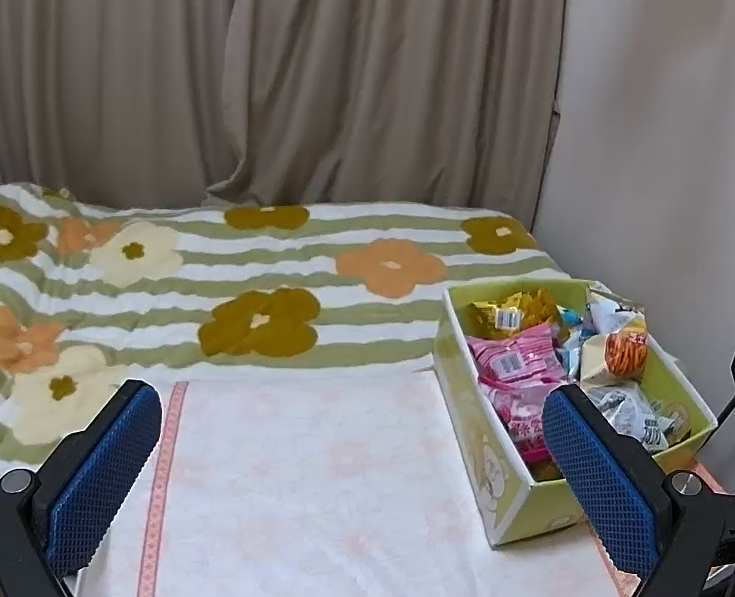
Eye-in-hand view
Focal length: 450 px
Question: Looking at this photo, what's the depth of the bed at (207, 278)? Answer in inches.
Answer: about 44.1 inches

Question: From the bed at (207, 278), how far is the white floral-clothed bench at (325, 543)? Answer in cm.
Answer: about 85.6 centimetres

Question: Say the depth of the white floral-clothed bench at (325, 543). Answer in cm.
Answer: about 40.7 centimetres

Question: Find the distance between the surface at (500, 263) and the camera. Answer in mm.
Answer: about 1263 millimetres

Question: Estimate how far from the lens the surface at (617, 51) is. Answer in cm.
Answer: about 106.3 centimetres

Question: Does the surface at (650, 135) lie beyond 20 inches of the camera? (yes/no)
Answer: yes

